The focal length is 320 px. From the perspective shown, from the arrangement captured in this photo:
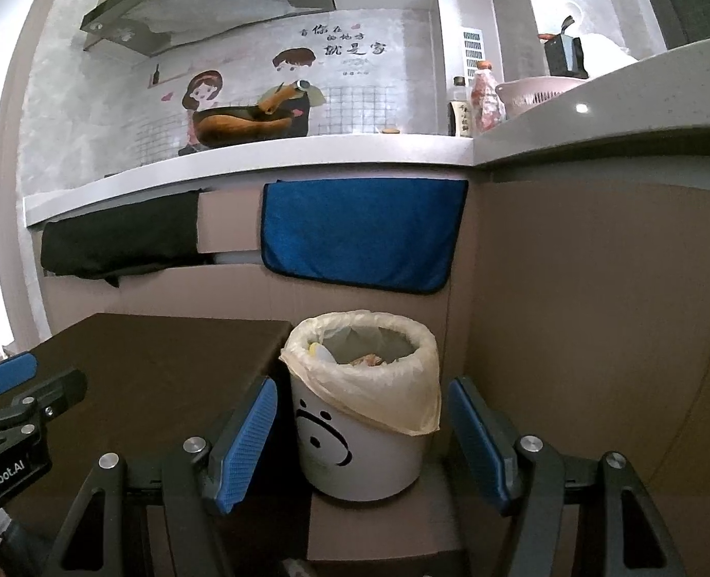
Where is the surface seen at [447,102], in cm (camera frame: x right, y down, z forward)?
(26.6, -54.9, 78.9)

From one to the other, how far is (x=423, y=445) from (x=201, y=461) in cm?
47.7

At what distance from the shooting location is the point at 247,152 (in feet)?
1.701

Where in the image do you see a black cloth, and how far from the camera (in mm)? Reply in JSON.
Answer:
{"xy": [122, 236], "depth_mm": 583}

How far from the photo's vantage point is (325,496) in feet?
1.579

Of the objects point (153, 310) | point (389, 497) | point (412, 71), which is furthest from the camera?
point (412, 71)

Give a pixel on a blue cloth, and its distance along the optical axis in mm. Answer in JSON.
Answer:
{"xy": [363, 232], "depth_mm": 565}

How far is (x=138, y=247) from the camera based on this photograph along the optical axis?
58.8cm

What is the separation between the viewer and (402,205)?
1.791 ft

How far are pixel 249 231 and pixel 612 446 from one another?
0.636m

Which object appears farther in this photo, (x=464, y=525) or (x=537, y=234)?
(x=464, y=525)

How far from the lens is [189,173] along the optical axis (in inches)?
21.02

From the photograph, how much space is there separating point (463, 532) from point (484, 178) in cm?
62.0

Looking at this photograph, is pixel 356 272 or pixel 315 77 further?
pixel 315 77

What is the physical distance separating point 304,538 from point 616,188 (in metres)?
0.592

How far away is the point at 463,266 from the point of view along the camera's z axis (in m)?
0.573

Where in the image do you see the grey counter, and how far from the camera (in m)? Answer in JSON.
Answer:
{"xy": [260, 165], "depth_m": 0.525}

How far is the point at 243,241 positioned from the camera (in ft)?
1.949

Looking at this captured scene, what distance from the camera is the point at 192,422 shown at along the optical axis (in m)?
0.309

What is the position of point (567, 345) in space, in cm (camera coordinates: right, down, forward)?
(21.5, 5.6, 26.5)

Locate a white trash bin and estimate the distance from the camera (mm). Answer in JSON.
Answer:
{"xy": [358, 443], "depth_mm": 400}
